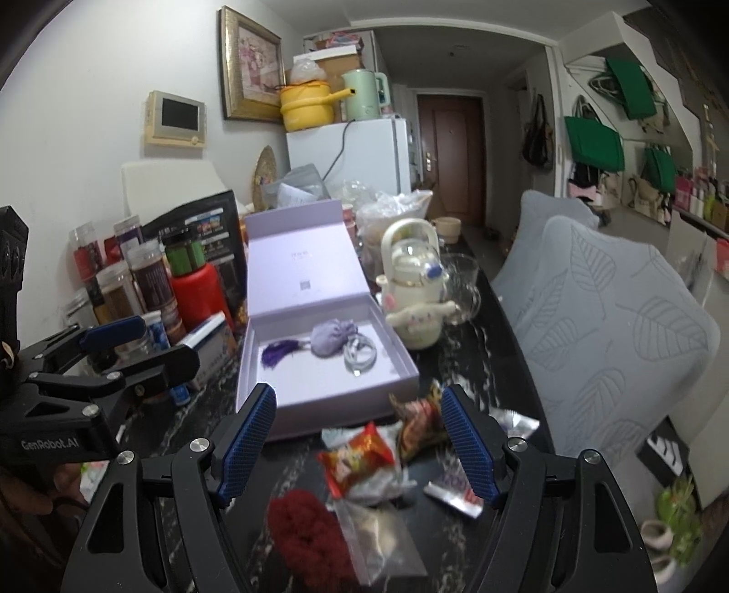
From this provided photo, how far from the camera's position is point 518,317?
0.549 m

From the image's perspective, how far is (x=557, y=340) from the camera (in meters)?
0.413

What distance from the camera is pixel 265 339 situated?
490 millimetres

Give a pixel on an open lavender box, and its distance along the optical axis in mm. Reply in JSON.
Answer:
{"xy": [319, 410], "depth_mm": 307}

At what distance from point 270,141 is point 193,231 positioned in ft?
2.858

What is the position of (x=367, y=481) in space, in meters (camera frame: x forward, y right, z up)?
(0.224, 0.008, -0.156)

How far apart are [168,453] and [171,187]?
614 mm

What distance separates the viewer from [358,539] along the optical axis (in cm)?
17.7

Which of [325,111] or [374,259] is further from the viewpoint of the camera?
[325,111]

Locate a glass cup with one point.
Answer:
[460,283]

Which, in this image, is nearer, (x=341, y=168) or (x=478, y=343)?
(x=478, y=343)

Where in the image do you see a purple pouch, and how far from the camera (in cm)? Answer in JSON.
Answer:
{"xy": [331, 337], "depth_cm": 44.0}

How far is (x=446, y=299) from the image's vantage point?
0.390m

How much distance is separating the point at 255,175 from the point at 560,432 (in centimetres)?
91.8

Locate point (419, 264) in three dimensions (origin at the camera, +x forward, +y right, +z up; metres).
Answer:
(0.375, 0.084, 0.064)

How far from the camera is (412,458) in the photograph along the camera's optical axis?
0.920ft

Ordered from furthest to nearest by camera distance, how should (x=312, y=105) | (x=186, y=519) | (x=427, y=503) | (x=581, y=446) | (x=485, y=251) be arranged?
(x=485, y=251), (x=312, y=105), (x=581, y=446), (x=427, y=503), (x=186, y=519)

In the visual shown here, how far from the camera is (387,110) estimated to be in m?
1.048

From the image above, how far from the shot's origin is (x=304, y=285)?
0.507 metres

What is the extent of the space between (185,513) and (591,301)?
0.536m
